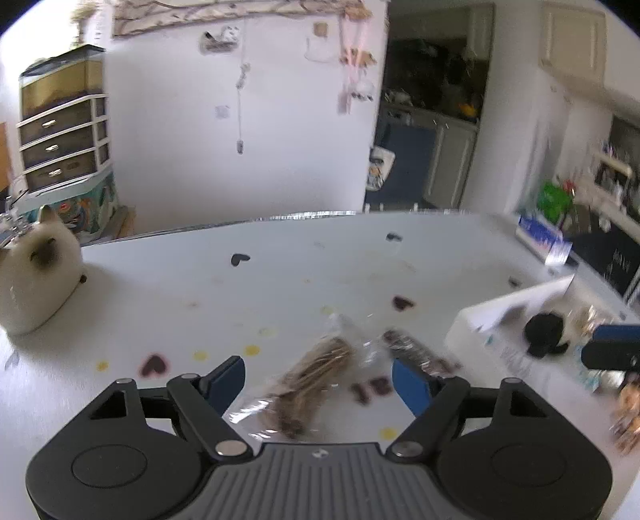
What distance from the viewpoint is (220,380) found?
0.109 metres

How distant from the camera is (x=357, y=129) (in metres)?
1.195

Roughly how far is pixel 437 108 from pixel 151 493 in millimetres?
3266

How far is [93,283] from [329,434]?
370mm

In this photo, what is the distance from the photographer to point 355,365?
0.933 ft

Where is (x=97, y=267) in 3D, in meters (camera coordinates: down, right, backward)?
(-0.038, -0.339, -0.363)

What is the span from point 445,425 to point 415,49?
131.34 inches

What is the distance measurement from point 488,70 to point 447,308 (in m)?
2.172

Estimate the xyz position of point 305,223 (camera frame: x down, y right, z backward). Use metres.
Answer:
(-0.117, -0.023, -0.503)

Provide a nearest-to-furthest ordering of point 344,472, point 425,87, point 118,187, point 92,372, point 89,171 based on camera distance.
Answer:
point 344,472 → point 92,372 → point 89,171 → point 118,187 → point 425,87

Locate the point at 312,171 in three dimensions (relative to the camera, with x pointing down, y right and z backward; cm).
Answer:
(-54.2, -3.0, -126.7)

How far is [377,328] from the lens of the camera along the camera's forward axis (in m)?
0.326

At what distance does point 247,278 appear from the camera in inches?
14.78

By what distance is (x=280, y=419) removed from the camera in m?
0.218

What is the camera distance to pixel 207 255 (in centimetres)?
40.8

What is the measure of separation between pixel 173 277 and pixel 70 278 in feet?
0.521

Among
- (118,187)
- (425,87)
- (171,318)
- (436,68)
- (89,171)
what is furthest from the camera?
(425,87)

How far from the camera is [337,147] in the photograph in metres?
1.226

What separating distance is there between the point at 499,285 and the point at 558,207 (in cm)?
181.1

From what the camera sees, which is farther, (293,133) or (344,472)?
(293,133)

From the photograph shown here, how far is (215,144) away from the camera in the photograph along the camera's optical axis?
105.2cm

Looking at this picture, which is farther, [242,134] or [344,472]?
[242,134]
